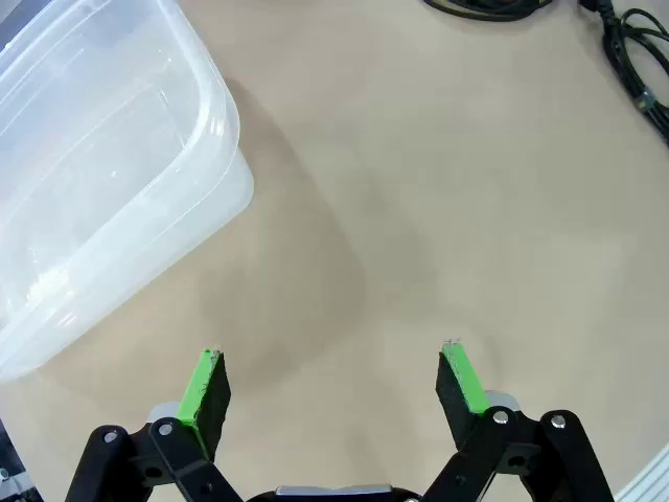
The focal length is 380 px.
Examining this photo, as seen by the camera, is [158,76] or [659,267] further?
[158,76]

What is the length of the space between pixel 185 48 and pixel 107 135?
173mm

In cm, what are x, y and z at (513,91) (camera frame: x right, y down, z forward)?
(13.7, -12.6, 24.5)

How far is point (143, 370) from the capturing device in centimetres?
25.5

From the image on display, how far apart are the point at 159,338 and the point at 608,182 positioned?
357mm

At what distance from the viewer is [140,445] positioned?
0.299 ft

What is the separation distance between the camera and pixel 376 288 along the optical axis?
9.52 inches

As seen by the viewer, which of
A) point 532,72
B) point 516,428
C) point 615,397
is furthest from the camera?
point 532,72

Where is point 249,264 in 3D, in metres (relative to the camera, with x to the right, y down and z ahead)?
(-0.056, 0.004, 0.254)

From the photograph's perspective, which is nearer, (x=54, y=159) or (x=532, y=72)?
(x=532, y=72)

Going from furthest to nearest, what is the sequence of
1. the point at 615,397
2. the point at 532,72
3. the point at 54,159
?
the point at 54,159 → the point at 532,72 → the point at 615,397

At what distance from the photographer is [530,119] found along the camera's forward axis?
0.241 meters

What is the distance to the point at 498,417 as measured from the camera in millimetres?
94

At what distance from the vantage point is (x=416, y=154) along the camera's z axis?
0.814ft

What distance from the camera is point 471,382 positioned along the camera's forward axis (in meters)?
0.113

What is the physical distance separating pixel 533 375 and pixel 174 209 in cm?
23.8

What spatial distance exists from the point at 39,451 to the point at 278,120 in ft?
1.278

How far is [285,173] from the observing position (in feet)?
0.844

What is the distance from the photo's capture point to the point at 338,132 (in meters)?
0.256

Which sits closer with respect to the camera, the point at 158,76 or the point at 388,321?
the point at 388,321

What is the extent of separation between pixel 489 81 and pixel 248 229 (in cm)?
21.0

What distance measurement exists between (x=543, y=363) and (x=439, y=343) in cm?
7.6

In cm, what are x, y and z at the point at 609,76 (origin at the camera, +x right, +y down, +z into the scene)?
(23.9, -15.6, 23.6)
